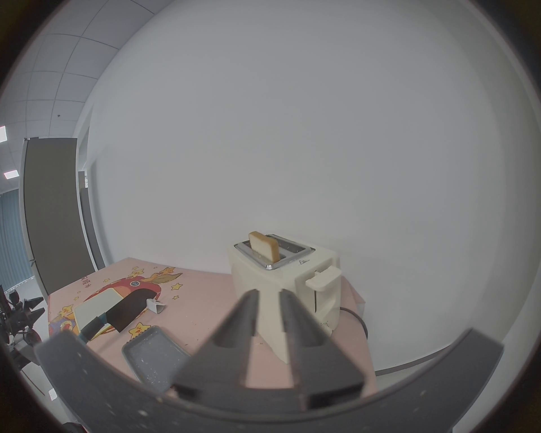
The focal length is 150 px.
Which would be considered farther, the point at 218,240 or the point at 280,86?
the point at 218,240

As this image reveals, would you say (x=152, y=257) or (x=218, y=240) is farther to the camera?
(x=152, y=257)

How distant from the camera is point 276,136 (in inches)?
14.07

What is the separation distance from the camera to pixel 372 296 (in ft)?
1.198

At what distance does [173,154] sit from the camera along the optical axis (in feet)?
1.469

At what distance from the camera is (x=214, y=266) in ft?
1.588

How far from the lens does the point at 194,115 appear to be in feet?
1.298

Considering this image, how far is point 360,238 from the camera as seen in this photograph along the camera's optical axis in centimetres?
35.2

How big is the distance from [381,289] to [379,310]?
0.305 feet

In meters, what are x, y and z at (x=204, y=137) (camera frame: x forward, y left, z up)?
(0.409, 0.212, 0.251)

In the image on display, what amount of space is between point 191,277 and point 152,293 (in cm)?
15.7

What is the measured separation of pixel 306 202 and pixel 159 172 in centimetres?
56.3

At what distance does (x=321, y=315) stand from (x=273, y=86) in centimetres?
53.0

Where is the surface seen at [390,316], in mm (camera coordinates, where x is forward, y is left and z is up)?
(352, -416, -349)

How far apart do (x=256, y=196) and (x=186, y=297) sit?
359mm

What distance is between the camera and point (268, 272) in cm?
17.7

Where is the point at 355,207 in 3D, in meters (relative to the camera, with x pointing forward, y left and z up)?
(0.340, -0.216, 0.023)

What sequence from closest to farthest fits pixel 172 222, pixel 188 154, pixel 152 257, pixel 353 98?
pixel 353 98 < pixel 188 154 < pixel 172 222 < pixel 152 257

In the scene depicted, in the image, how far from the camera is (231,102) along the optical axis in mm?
362

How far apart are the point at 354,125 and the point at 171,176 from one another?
0.608 metres

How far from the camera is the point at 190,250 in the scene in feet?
1.648

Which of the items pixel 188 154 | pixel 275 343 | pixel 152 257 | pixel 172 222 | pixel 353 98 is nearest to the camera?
pixel 275 343
